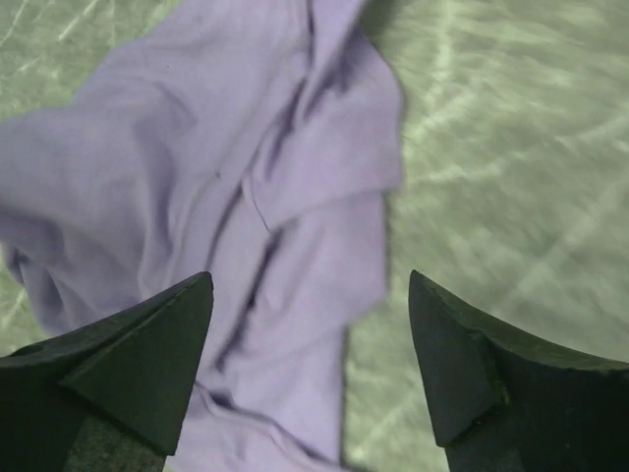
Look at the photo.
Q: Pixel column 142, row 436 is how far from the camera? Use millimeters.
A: 92
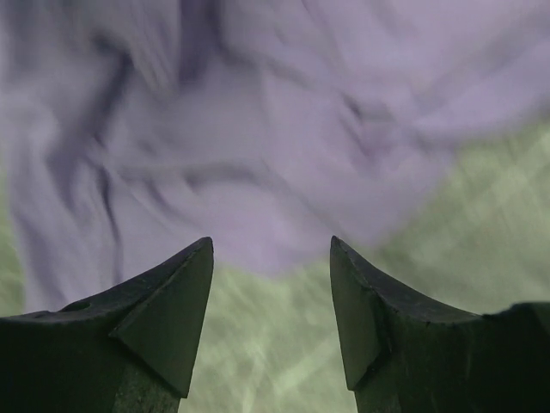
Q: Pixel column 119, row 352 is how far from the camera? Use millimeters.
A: 66
